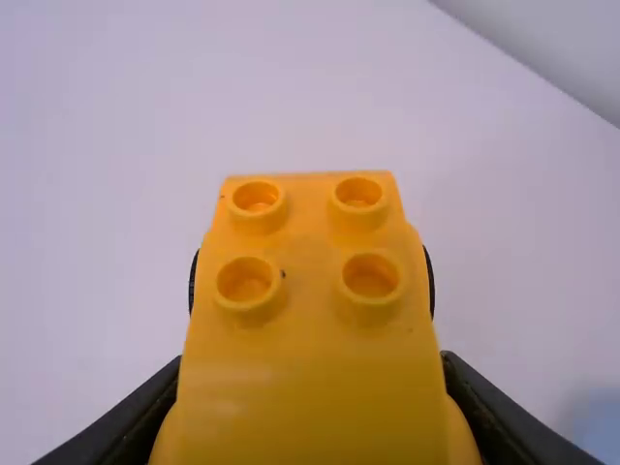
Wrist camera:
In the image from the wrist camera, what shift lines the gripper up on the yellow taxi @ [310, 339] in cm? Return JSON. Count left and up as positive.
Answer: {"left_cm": 0.1, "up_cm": 2.9}
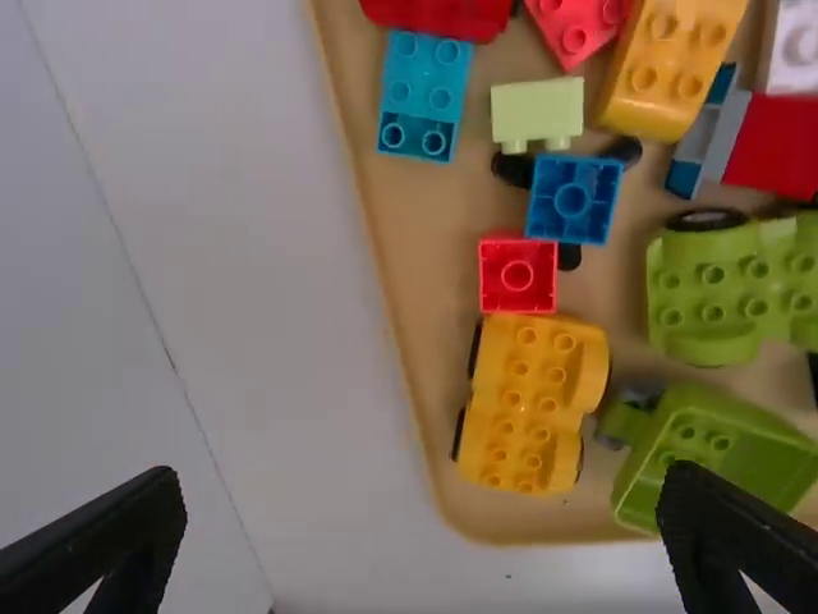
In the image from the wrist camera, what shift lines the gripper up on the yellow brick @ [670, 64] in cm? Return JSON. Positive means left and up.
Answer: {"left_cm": -8.7, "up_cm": 7.4}
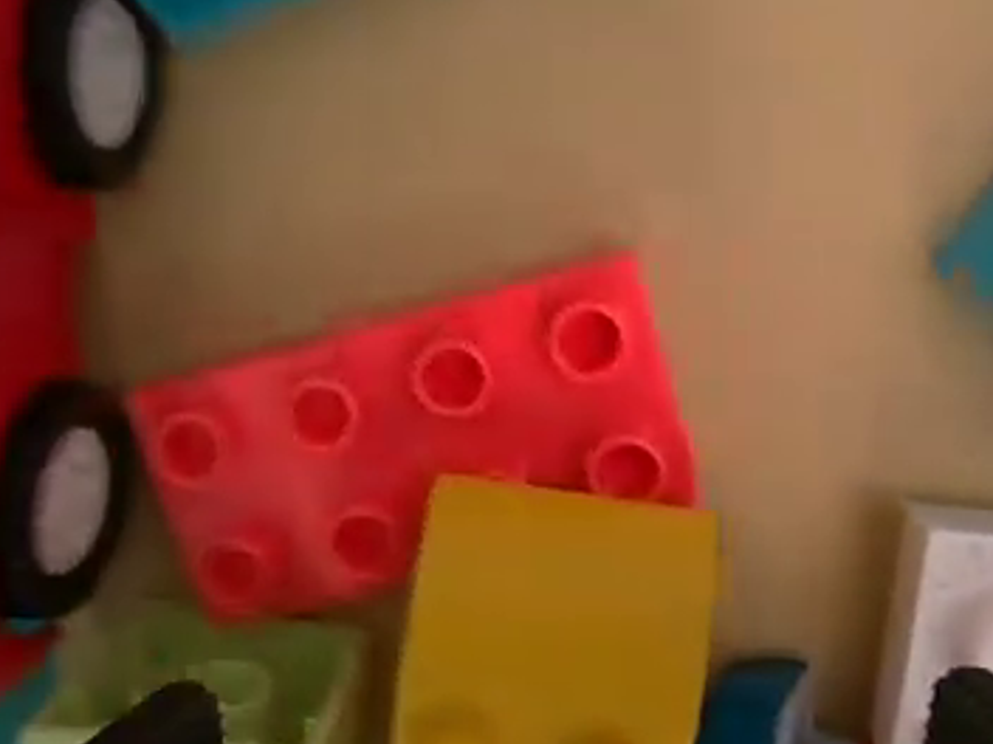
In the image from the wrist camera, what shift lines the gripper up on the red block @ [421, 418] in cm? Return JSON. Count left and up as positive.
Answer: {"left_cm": 1.8, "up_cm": 0.7}
